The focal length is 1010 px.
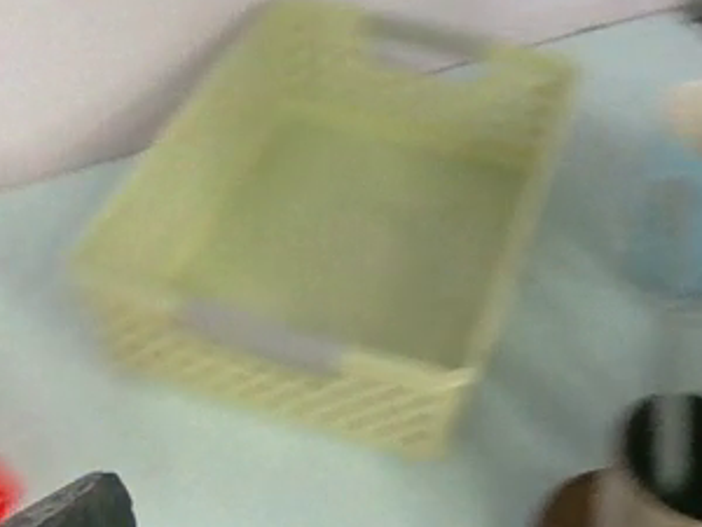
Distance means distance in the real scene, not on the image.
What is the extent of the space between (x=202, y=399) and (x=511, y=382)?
0.570 feet

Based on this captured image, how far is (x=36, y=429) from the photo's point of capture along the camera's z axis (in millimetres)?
538

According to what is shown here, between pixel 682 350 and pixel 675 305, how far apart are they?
1.28 inches

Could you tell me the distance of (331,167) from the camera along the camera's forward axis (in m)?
0.705

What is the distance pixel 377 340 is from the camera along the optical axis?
587 millimetres

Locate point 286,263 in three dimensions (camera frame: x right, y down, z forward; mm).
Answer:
(-39, 1, 635)

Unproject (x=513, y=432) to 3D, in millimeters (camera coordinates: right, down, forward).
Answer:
(90, 93, 543)

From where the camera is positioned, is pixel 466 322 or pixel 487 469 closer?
pixel 487 469

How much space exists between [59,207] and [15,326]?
0.108 m

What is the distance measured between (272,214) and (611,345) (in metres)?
0.233

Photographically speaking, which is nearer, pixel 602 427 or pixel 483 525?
pixel 483 525

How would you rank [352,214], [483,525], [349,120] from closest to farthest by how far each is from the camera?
[483,525]
[352,214]
[349,120]

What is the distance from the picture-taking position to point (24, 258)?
634mm

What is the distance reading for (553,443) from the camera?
0.538 meters

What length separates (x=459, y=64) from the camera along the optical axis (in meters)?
0.679

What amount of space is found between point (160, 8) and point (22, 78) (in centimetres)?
9.7

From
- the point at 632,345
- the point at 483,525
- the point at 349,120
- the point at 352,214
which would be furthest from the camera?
the point at 349,120

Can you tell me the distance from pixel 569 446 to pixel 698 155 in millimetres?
172

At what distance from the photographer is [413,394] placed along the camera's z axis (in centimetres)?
47.8

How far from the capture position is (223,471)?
1.707 feet

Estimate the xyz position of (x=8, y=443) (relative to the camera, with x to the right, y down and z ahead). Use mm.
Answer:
(-177, 95, 531)

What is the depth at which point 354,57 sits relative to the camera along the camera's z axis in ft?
2.300

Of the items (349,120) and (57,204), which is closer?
(57,204)
